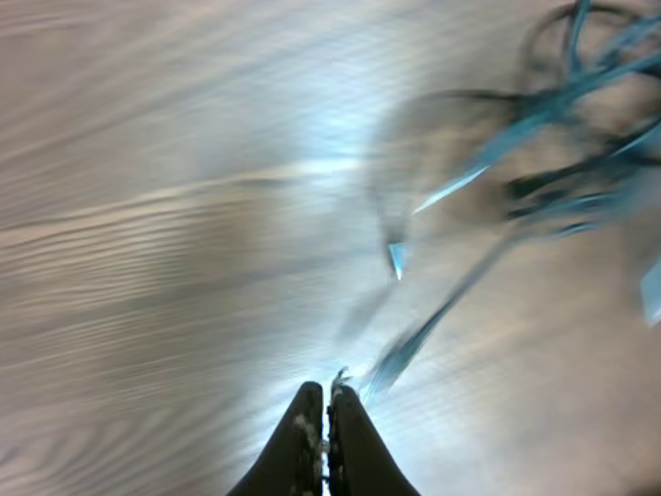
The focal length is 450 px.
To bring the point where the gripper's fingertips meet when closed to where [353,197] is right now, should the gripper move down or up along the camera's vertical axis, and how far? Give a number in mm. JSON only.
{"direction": "up", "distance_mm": 72}

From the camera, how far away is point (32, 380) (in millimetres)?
336

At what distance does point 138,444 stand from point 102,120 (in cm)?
24.8

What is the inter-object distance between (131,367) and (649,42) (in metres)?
0.476

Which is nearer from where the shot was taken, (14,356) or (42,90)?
(42,90)

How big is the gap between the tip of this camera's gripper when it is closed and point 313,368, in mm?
271

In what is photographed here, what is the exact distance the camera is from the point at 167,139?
1.050ft

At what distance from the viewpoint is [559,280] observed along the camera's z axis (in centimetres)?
37.0

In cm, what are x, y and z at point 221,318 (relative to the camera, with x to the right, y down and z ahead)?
(-8.4, 5.4, 34.4)

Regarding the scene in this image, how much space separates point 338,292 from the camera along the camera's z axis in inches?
13.82

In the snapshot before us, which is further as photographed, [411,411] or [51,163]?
[411,411]

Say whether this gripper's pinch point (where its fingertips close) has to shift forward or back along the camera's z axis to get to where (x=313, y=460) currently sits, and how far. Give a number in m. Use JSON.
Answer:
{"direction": "back", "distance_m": 0.027}

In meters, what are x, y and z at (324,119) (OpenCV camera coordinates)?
(-0.005, -0.095, 0.329)

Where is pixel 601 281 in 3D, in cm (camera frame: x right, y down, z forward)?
(22.9, 2.9, 37.4)

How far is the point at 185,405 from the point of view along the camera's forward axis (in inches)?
13.85

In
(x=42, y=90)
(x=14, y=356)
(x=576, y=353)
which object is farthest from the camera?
(x=576, y=353)

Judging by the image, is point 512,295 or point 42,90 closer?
point 42,90

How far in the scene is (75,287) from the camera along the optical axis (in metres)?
0.329

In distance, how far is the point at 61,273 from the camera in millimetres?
326

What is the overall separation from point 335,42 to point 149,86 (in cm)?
13.5

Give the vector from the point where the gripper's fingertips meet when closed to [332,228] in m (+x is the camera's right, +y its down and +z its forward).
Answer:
(0.002, -0.049, 0.248)

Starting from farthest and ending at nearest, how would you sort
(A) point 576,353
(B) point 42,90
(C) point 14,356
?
(A) point 576,353 → (C) point 14,356 → (B) point 42,90

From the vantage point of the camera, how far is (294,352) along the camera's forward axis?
355 mm

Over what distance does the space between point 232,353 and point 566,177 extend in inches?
11.84

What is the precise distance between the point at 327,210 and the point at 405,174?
0.066 metres

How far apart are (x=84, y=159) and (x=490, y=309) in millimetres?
330

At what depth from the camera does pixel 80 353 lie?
33.7 cm
